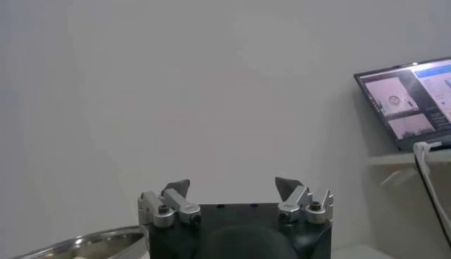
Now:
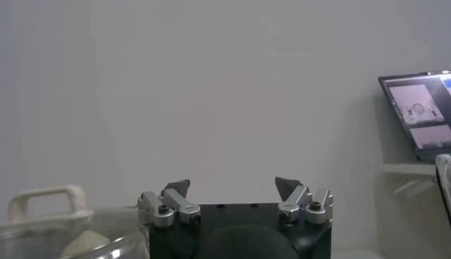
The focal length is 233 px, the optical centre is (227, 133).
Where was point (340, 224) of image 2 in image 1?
[334, 221]
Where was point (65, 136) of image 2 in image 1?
[50, 163]
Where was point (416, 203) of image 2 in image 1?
[404, 191]
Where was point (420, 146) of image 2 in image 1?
[399, 137]
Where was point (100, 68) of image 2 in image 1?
[80, 91]
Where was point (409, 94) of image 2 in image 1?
[384, 88]
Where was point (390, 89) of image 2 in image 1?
[366, 84]
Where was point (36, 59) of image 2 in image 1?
[14, 88]
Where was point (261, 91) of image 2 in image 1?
[243, 98]
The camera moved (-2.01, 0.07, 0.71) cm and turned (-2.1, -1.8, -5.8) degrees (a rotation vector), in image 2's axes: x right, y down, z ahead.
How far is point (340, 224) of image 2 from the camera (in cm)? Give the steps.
Match in image 1: (334, 221)
Lens distortion: small
Corrected for the turn = (334, 221) rotated by (2.1, 1.8, 5.8) degrees = (332, 223)
Disparity in x = 332 - 340 = -8 px, too small to triangulate
Depth by eye ≈ 67.3 cm
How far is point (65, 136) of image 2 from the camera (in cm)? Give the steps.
Match in image 1: (50, 163)
Lens distortion: small
Corrected for the turn = (50, 163) rotated by (2.1, 1.8, 5.8) degrees = (60, 137)
Disparity in x = 60 - 65 = -5 px, too small to triangulate
Depth by eye ≈ 63.3 cm
